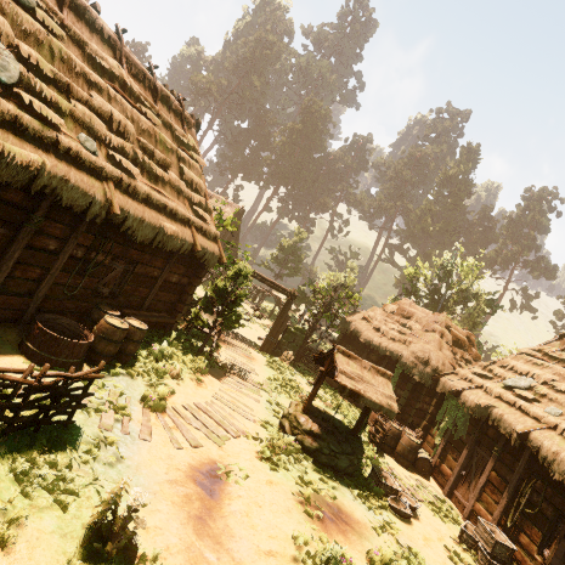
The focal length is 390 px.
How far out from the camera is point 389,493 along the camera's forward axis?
440 inches

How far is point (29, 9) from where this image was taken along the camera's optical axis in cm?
806

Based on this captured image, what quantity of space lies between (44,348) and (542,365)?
17.1 metres

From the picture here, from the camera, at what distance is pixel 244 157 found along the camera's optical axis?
6136 cm

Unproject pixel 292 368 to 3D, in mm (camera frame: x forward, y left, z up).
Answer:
(20260, -529, -4278)

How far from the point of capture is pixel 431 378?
17791 mm

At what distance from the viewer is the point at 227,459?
8.74m

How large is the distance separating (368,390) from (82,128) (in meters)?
9.89

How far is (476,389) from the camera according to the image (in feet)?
51.0

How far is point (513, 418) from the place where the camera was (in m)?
12.7

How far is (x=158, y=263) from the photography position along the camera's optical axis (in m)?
12.7

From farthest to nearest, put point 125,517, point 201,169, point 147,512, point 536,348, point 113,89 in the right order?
point 536,348, point 201,169, point 113,89, point 147,512, point 125,517

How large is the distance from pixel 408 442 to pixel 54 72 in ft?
52.0

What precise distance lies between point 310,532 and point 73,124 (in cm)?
981

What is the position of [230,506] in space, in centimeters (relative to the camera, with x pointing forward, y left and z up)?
(732, 91, -392)

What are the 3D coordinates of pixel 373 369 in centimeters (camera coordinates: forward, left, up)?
(1185, -276, -256)

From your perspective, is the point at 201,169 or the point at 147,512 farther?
the point at 201,169

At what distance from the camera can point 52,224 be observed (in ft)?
28.7

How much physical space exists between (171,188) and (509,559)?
14.0 metres

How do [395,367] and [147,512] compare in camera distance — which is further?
[395,367]

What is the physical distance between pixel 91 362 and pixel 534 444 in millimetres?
12149

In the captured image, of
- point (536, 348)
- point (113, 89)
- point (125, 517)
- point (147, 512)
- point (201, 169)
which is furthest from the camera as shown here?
point (536, 348)

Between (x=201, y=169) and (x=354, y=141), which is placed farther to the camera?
(x=354, y=141)
